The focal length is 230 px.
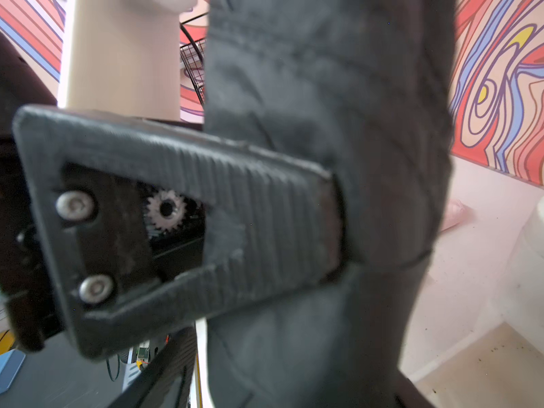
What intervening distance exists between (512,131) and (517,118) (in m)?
0.027

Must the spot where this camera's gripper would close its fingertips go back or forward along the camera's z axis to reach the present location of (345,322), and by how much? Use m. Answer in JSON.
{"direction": "back", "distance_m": 0.047}

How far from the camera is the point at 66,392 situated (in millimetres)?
414

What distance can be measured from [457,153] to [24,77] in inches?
30.49

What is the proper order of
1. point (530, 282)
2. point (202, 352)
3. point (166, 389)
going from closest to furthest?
point (166, 389) < point (530, 282) < point (202, 352)

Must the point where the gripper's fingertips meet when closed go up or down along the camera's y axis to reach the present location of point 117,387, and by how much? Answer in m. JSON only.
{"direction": "down", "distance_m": 0.243}

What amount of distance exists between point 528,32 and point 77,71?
26.85 inches

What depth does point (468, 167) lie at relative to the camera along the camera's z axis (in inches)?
21.21

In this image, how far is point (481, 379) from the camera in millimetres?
213

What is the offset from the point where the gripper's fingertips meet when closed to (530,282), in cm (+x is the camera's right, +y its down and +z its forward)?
(17.8, 0.0, 6.2)

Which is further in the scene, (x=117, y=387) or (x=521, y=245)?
(x=117, y=387)

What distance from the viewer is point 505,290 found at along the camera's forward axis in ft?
0.597

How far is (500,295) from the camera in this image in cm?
19.0

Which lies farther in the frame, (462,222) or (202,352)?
(462,222)

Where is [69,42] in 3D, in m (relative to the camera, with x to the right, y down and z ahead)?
(-0.073, -0.054, 0.082)

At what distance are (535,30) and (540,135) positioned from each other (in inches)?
7.04

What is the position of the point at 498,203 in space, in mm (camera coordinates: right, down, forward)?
(443, 0, 447)

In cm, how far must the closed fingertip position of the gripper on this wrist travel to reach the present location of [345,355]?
5.2

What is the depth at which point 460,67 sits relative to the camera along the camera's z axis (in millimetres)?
537

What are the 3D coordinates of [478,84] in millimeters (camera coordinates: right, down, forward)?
(469, -252, 518)

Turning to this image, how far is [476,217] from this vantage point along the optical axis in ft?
1.442

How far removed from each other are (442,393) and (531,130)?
0.535 m

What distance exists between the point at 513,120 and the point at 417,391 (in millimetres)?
668

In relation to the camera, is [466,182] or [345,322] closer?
[345,322]

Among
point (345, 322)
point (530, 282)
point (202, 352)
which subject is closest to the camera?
point (345, 322)

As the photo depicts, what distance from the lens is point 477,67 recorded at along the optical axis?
50.7 cm

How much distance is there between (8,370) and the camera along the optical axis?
47.4cm
